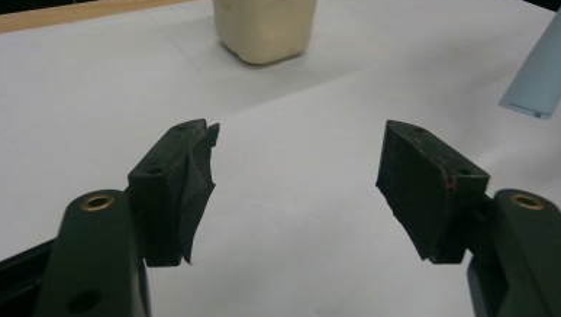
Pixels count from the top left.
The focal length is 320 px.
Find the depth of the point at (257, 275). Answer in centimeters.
17.2 cm.
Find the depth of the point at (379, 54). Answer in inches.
13.7 in.
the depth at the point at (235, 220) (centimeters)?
19.4 cm.
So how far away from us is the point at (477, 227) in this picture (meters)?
0.077 m.
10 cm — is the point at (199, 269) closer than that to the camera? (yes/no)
No.
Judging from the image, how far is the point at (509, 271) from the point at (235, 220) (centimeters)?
15.3 cm.
